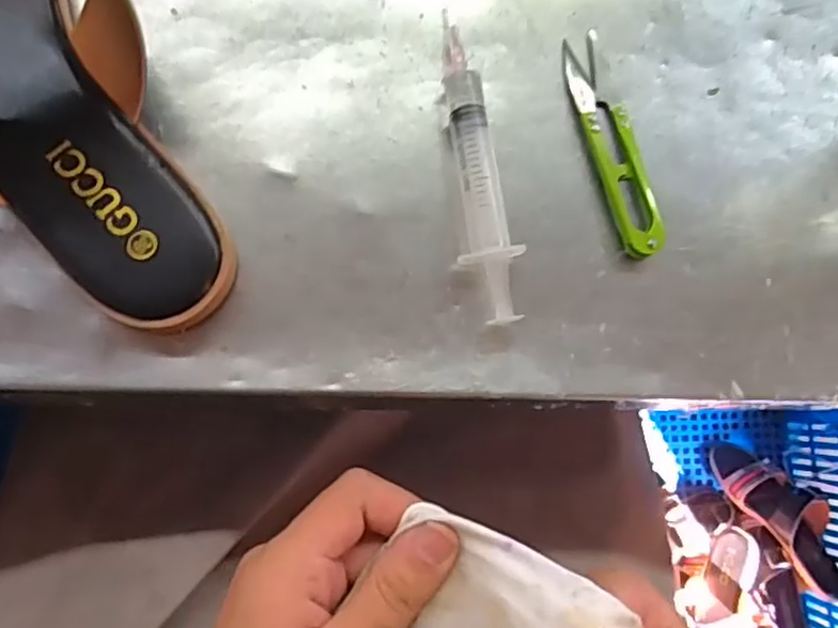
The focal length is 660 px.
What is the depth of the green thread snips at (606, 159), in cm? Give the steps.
Edges: (567, 41), (640, 258)
Physical size ≈ 10.1 cm
Size in the image = √((640 − 567)² + (258 − 41)²) = 229 px
Depth = focal length × physical size ÷ size in the image = 660 × 10.1 ÷ 229 = 29.1 cm
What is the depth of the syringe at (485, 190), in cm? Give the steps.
Edges: (460, 39), (487, 324)
Physical size ≈ 12.0 cm
Size in the image = √((487 − 460)² + (324 − 39)²) = 286 px
Depth = focal length × physical size ÷ size in the image = 660 × 12.0 ÷ 286 = 27.7 cm
